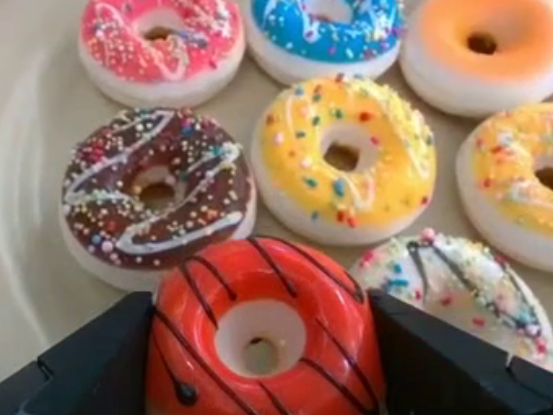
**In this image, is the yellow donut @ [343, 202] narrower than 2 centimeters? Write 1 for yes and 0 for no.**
0

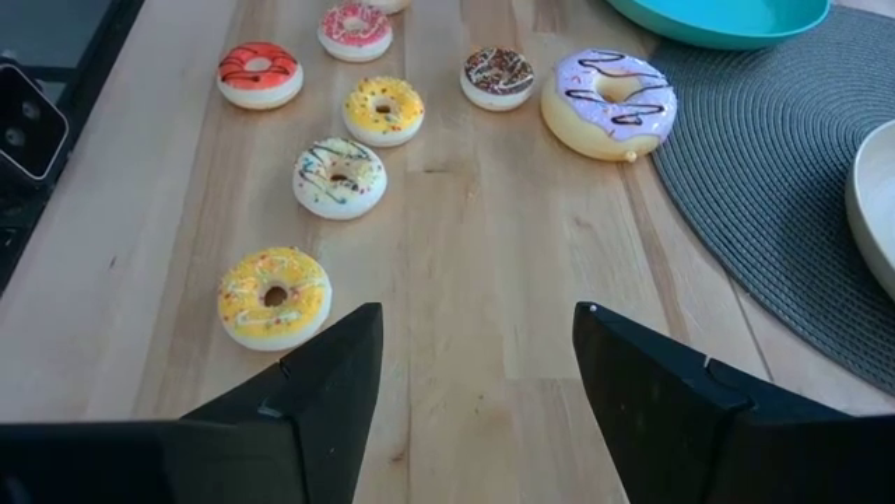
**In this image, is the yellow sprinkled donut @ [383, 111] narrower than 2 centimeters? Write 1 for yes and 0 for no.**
0

